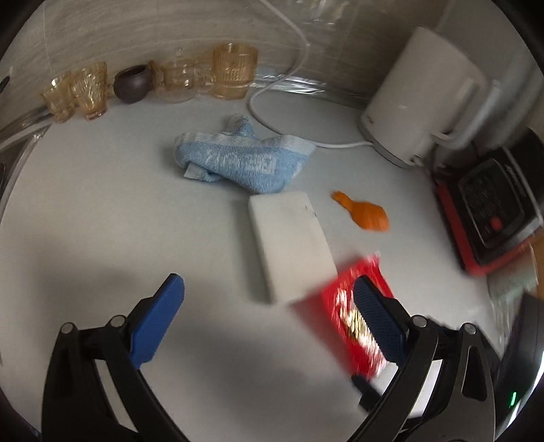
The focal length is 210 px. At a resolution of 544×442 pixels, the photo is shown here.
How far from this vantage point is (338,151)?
0.292 meters

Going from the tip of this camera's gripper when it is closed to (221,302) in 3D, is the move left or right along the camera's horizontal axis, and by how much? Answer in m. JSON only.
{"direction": "left", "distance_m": 0.039}

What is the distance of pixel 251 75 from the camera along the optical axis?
276 mm

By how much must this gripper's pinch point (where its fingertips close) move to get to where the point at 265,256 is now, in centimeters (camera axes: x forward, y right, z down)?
(4.0, -0.2, -0.6)

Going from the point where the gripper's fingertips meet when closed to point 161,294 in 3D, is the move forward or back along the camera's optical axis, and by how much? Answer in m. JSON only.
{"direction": "back", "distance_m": 0.045}

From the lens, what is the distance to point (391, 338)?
66 millimetres

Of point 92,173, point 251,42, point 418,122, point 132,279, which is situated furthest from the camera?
point 251,42

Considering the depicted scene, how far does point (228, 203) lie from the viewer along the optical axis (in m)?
0.209

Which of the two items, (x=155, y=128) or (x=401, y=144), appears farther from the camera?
(x=401, y=144)

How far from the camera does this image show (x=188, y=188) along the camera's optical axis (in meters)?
0.208

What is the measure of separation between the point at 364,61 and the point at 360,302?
44.5 cm

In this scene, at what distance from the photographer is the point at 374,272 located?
194 mm

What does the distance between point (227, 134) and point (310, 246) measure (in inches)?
5.82

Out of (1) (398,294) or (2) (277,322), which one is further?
(1) (398,294)

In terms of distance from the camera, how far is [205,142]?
0.636 feet

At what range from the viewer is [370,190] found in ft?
0.872

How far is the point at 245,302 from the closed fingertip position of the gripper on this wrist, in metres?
0.054

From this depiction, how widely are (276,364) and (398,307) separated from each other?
0.393ft

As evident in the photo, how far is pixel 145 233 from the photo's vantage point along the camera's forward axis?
0.176 meters

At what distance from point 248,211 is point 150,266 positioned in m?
0.109

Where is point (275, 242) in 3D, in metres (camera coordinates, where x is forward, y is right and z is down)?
(0.177, 0.006, 0.018)

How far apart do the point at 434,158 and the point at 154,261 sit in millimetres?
482

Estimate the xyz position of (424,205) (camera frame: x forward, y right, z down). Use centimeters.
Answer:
(28.6, 27.0, -2.8)

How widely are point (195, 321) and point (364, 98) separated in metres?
0.516

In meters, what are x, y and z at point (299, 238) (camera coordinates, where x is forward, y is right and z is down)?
(0.184, 0.028, 0.016)

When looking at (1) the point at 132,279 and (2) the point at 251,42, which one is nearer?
(1) the point at 132,279

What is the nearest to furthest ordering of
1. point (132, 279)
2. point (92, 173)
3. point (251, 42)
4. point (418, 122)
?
point (132, 279) → point (92, 173) → point (418, 122) → point (251, 42)
